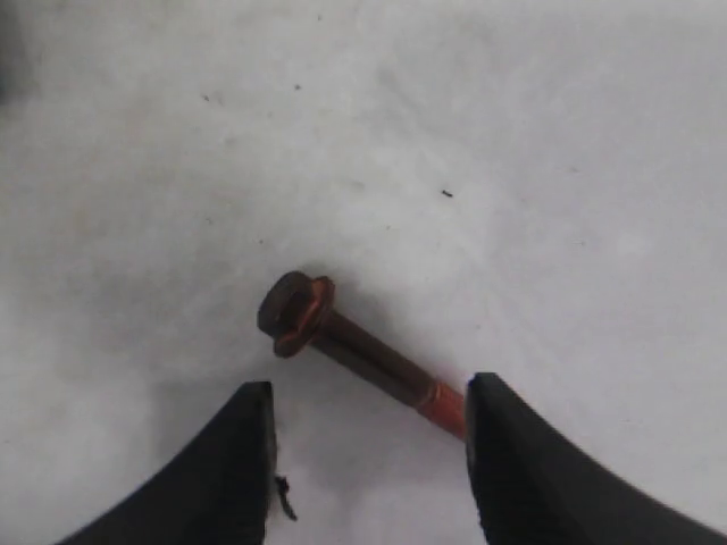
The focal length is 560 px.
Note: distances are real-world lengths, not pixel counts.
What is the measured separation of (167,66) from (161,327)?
0.065 m

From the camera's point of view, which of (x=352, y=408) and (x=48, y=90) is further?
(x=352, y=408)

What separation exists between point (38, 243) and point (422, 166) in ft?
0.316

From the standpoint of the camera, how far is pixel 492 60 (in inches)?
5.52

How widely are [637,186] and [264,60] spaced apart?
105 mm

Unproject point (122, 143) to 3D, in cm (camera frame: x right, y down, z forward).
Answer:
(-5.8, -2.5, 13.3)

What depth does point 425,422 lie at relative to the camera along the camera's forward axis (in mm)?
164

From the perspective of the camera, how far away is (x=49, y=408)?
146mm

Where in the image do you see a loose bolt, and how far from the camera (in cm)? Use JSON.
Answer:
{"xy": [351, 346], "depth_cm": 14.3}

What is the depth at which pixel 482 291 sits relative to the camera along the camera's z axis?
0.156 meters

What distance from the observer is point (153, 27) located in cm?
12.8

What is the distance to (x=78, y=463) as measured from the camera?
0.496ft

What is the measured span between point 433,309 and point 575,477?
0.080 metres

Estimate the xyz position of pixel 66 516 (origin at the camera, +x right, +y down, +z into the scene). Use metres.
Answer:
(-0.083, 0.074, 0.155)

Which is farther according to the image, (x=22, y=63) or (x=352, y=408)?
(x=352, y=408)

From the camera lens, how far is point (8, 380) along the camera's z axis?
143 millimetres

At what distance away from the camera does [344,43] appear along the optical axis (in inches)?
5.30
